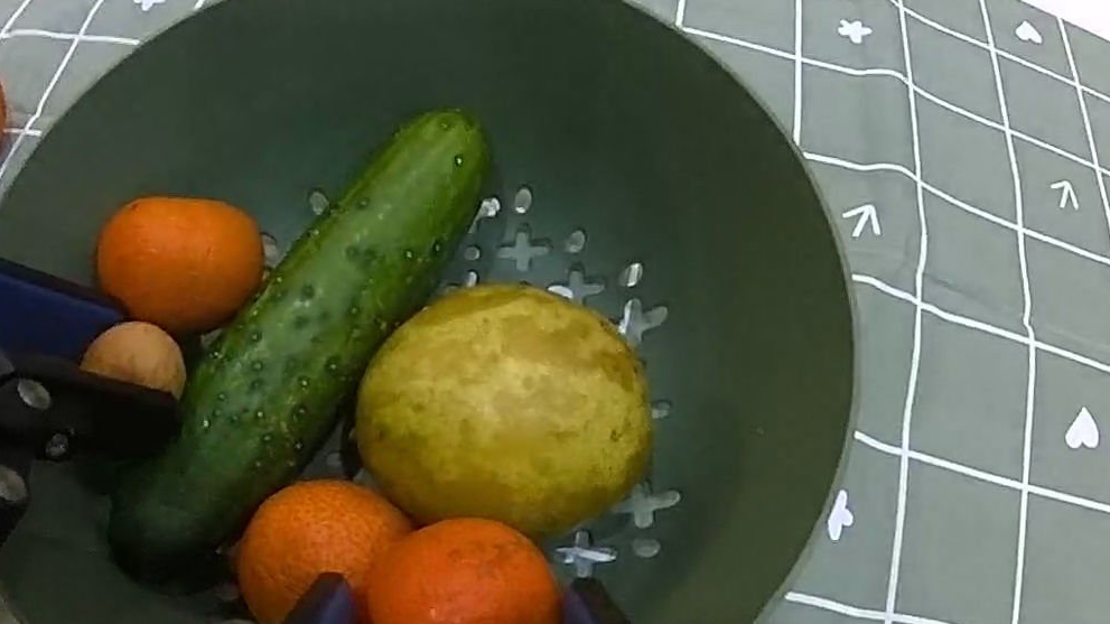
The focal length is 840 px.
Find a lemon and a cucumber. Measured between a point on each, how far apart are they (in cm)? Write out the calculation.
Lemon: pixel (506, 402), depth ≈ 17.5 cm
Cucumber: pixel (282, 372), depth ≈ 19.4 cm
Gap in the image plane ≈ 5.2 cm
Depth gap = 19.4 − 17.5 = 1.9 cm
Straight-line distance = √(gap in the image plane² + depth gap²) = √(5.2² + 1.9²) = 5.5 cm
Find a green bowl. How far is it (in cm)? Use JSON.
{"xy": [650, 195], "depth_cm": 22.2}
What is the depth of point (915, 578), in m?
0.214
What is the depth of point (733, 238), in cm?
19.8
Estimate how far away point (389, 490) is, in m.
0.190
